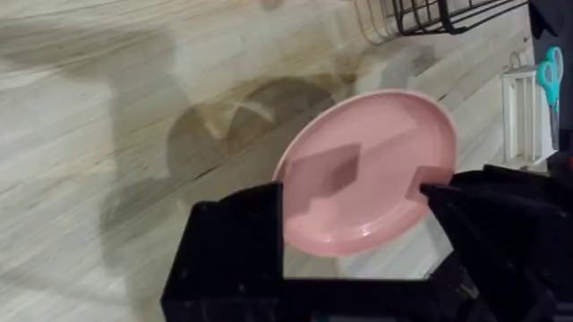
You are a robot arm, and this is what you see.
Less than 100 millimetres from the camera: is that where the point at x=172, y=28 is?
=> No.
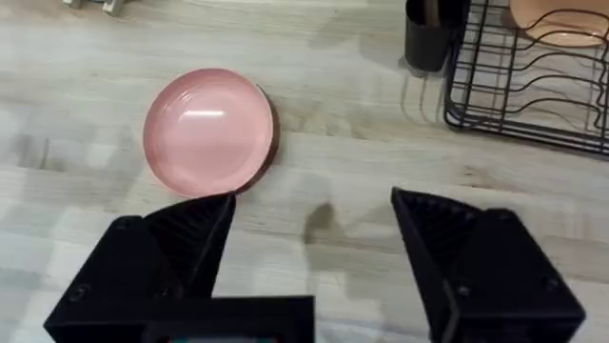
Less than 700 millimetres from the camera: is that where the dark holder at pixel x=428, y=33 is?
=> Yes.
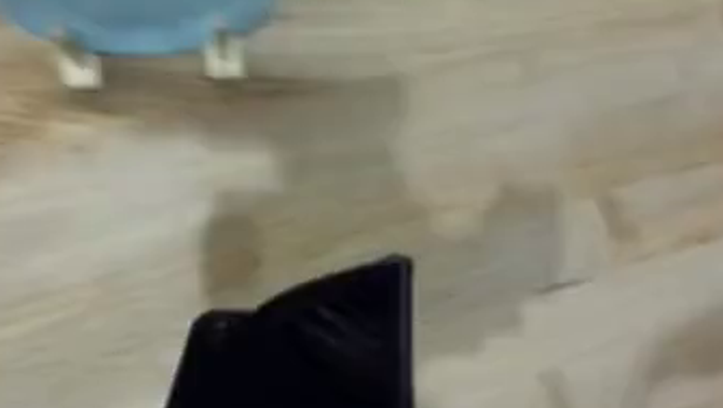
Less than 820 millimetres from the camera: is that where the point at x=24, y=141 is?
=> Yes.
